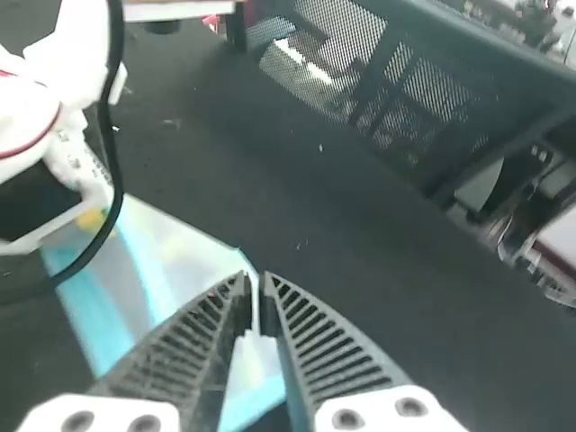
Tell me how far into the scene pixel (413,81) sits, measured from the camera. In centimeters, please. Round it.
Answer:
Roughly 50 centimeters.
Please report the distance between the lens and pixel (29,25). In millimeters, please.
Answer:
Maybe 513 millimeters.
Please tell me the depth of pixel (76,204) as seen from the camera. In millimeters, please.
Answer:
It's about 273 millimeters away.
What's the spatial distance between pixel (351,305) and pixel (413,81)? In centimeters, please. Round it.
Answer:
Roughly 29 centimeters in a straight line.
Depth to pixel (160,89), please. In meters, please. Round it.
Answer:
Approximately 0.48 meters.
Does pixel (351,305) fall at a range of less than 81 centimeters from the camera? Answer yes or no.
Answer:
yes
